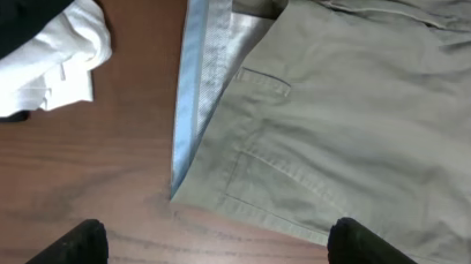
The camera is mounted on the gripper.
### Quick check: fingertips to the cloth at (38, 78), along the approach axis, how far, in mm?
The cloth at (38, 78): 200 mm.

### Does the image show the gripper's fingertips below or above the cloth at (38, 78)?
In the image, the gripper's fingertips are below the cloth at (38, 78).

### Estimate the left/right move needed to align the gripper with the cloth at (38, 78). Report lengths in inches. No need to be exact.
Approximately 6 in left.

